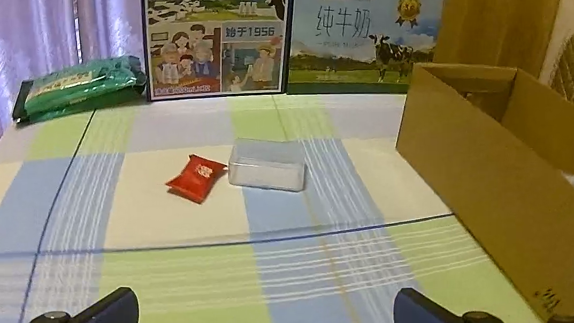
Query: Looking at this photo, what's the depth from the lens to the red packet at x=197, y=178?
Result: 433 mm
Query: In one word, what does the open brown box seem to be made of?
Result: Cardboard
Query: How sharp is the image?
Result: Slightly soft and grainy
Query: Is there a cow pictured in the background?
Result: Yes, on the right-hand case
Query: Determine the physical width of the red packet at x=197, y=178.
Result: 40 mm
